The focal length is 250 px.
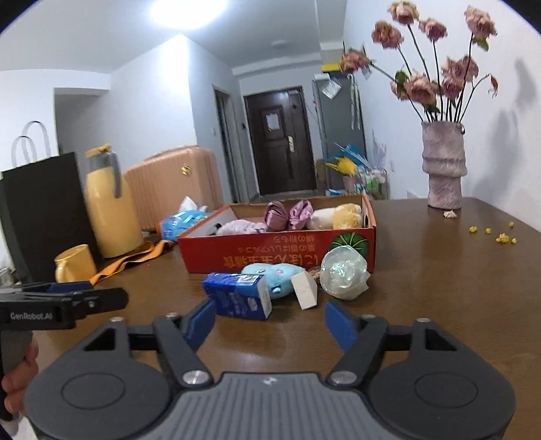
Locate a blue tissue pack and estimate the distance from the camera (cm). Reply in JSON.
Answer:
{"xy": [237, 294], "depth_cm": 28.9}

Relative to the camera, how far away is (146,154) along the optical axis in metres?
2.881

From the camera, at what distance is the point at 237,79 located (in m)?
4.228

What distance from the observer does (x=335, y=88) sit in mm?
2619

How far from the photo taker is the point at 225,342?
26.7 centimetres

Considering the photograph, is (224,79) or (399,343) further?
(224,79)

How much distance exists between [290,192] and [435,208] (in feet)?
14.603

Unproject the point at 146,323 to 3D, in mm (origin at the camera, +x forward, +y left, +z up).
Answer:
(316, 178, -111)

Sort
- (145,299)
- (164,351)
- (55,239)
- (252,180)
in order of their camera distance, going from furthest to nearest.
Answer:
(252,180)
(55,239)
(145,299)
(164,351)

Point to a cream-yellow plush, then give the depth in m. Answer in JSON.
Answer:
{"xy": [338, 217], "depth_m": 0.465}

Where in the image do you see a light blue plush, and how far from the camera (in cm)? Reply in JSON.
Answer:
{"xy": [274, 276], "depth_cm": 31.9}

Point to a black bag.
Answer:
[44,210]

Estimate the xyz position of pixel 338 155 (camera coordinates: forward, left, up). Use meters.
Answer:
(2.800, -0.798, 1.060)

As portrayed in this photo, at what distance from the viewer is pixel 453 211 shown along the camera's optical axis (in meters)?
0.502

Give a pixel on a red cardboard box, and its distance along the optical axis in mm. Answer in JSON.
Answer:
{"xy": [237, 257], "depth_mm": 405}

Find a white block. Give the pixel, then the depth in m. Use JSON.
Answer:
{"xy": [304, 289], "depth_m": 0.304}

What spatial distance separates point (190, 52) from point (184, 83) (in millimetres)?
561

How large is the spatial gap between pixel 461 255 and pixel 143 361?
49.4 cm

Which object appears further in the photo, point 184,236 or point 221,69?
point 221,69

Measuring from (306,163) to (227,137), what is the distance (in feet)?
5.471

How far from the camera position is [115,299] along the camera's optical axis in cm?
17.3

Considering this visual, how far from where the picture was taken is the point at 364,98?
7.625 feet

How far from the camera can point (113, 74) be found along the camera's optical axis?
2.515 m
